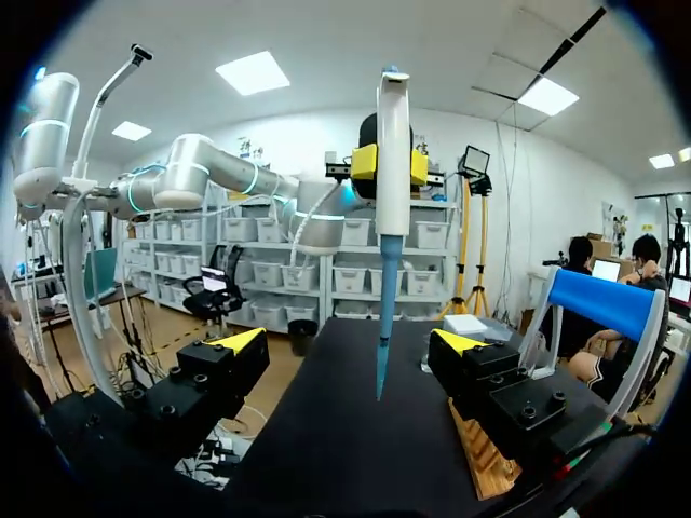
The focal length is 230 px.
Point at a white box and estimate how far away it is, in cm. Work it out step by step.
Position in the image: (356, 227)
Opposite edges: (354, 245), (357, 218)
Size in the image = sqrt((357 - 354)^2 + (245 - 218)^2) = 27 px
True size: about 24.1 cm
Depth = focal length * true size / size in the image = 230 * 24.1 / 27 = 205.3 cm
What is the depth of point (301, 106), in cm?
234.4
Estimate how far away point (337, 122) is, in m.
2.405
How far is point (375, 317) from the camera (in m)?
2.027
